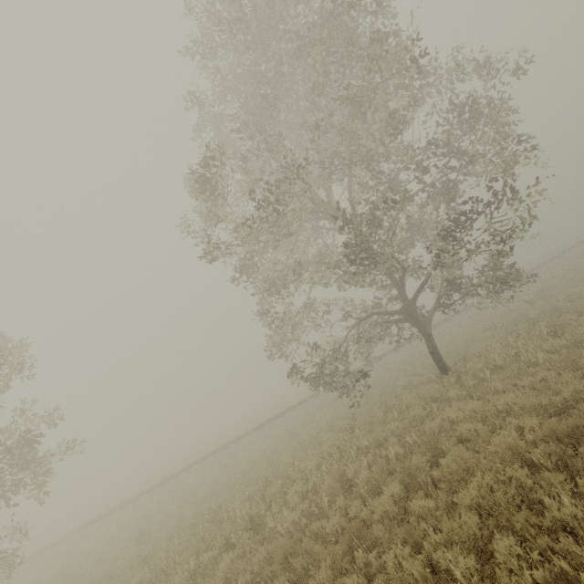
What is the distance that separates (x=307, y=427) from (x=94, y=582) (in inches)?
427

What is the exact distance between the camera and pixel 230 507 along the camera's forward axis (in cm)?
1053

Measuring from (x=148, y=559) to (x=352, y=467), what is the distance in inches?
308

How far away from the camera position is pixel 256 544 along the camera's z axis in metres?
7.50

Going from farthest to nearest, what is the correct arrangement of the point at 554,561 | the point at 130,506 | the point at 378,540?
the point at 130,506
the point at 378,540
the point at 554,561

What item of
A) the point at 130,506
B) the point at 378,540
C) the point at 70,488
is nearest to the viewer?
the point at 378,540

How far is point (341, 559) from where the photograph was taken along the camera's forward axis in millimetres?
5688

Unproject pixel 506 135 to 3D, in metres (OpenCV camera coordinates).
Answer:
(7.76, -5.65, 10.55)

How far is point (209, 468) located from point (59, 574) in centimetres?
873

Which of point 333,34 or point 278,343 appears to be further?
point 278,343

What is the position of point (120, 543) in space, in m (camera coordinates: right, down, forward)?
(-8.12, 11.93, 13.85)

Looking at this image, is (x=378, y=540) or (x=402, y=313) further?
(x=402, y=313)

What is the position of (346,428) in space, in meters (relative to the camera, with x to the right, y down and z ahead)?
(2.56, 6.43, 13.77)

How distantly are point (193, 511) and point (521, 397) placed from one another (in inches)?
521

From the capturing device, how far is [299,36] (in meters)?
9.55

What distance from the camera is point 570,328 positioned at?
10.7 meters

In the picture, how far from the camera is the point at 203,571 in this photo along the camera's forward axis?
307 inches

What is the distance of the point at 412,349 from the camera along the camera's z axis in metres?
25.5

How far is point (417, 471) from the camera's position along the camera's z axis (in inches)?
265

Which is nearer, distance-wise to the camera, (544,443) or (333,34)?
(544,443)

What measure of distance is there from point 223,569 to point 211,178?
35.2ft

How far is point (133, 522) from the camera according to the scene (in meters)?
17.4
